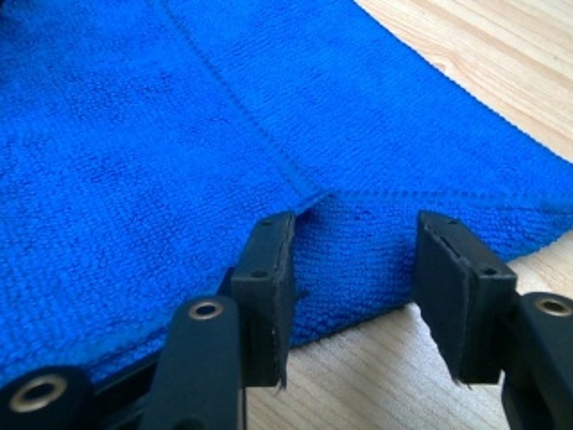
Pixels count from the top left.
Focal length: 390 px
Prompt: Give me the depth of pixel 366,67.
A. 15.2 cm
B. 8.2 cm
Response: A

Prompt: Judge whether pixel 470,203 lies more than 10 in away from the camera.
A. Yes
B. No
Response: B

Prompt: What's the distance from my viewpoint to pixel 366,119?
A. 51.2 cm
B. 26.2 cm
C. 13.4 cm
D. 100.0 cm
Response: C

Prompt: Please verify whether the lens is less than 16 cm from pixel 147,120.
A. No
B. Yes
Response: B

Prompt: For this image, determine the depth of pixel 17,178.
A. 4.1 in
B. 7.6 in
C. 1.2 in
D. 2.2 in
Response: A

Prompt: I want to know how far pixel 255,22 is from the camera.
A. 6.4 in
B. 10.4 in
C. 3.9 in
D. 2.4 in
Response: A

